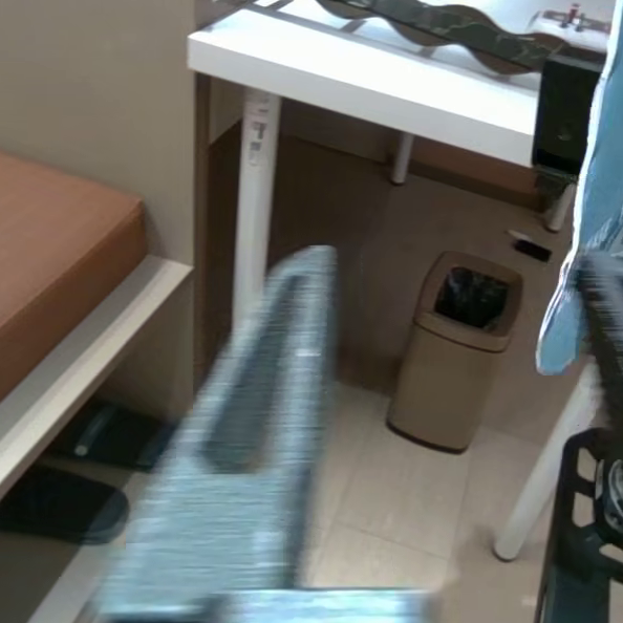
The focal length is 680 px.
With the gripper at the image centre, which of its sides is more likely to bump the small bin at (480, 337), right or left? -> right
Does the right half of the photo contain more or less of the small bin at (480, 337) than the left half? -> more
